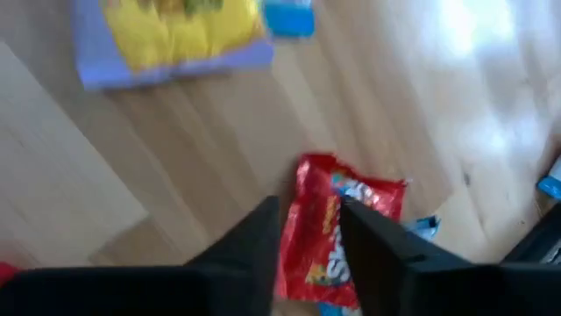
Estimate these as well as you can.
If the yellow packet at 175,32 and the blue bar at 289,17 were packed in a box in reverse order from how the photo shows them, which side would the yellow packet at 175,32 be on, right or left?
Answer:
right
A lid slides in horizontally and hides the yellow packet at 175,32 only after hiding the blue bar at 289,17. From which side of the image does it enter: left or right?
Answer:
right
